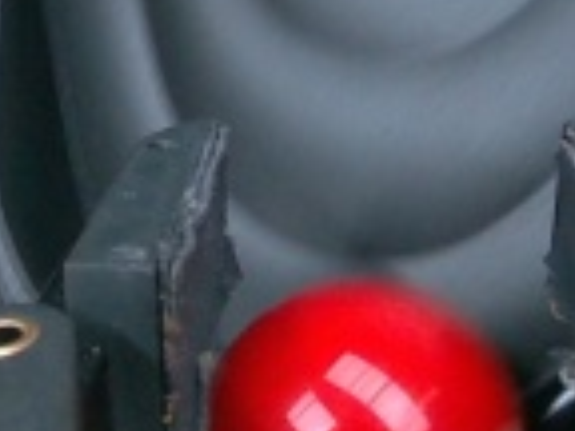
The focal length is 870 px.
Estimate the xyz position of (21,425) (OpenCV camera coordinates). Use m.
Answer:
(-0.018, 0.014, 0.060)

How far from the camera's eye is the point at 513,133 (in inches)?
6.23

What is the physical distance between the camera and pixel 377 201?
0.163 metres

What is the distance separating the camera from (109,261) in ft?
0.238

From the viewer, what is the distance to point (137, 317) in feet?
0.240

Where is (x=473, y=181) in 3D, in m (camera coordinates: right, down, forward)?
(0.034, -0.006, 0.159)

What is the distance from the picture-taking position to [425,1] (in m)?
0.168

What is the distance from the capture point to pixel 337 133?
167 millimetres

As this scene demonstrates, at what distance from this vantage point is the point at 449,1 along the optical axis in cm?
16.7

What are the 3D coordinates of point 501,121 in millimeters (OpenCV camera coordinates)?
(40, -18, 159)

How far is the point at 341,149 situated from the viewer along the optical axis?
16.6 cm

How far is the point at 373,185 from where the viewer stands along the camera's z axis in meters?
0.164
